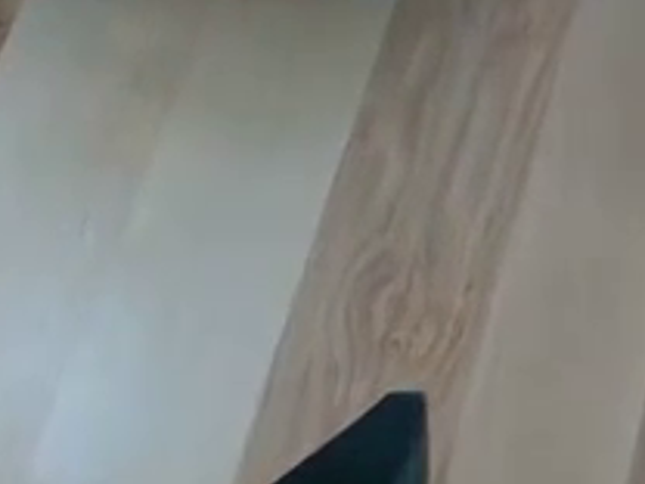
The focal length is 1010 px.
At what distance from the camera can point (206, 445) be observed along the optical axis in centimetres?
23.7

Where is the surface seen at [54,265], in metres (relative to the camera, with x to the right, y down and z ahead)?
(-0.062, 0.006, 0.248)

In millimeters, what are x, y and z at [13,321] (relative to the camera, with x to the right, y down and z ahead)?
(-70, 19, 244)

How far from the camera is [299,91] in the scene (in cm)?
26.1

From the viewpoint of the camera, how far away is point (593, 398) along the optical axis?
0.242 m

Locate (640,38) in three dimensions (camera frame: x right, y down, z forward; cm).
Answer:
(8.7, -5.5, 26.7)

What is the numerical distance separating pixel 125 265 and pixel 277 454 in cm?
5.8

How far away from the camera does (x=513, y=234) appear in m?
0.252

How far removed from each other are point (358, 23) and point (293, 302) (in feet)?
0.249

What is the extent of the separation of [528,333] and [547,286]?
0.043 ft

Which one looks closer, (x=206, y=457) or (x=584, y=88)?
(x=206, y=457)

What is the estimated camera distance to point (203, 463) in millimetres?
236

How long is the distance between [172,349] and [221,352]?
0.038 ft

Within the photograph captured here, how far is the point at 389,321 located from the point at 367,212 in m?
0.028

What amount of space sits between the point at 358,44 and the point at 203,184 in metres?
0.054

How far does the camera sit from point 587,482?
0.776ft

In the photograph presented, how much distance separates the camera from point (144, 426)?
0.238m

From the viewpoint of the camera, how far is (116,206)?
0.827ft

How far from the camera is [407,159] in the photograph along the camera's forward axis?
25.7 cm
